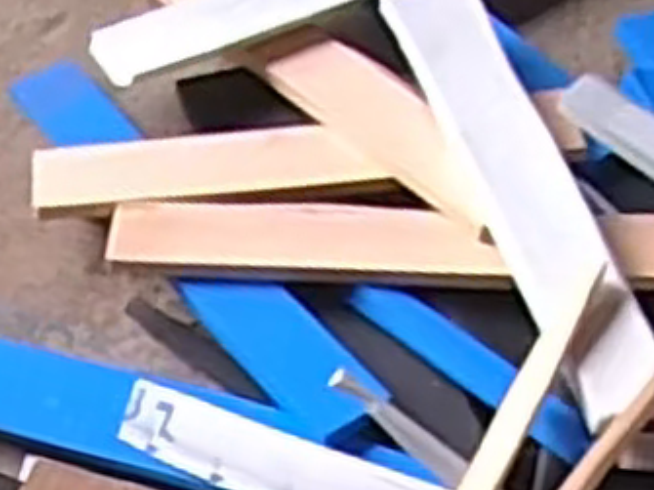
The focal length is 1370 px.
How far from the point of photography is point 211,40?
29.19 inches

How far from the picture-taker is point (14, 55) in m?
0.777

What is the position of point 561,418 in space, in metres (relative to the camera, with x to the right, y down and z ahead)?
(0.101, 0.075, 0.596)

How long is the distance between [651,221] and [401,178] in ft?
0.416

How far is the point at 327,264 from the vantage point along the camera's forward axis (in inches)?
26.34

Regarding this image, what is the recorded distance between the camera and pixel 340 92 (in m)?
0.742

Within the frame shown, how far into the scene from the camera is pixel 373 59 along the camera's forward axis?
2.471ft

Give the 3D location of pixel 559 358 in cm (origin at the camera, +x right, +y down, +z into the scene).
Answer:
(10.0, 4.9, 59.2)

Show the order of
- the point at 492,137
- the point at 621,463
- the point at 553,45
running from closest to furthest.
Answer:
the point at 621,463, the point at 492,137, the point at 553,45

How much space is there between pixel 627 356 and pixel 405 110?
0.195 metres

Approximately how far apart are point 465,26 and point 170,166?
0.563ft

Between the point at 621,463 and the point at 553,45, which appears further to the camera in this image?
the point at 553,45

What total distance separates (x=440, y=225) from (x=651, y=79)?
16.0 centimetres

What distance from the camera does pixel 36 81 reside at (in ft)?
2.495

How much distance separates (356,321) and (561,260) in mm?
102

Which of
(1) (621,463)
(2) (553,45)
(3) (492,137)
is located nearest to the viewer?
(1) (621,463)

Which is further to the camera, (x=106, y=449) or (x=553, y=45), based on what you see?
(x=553, y=45)

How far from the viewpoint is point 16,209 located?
2.342 ft

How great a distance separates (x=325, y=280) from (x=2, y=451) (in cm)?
17.2

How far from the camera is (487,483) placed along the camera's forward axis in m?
0.574

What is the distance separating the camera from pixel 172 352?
676mm

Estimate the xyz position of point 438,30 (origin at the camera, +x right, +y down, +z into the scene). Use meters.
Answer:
(0.059, -0.113, 0.718)
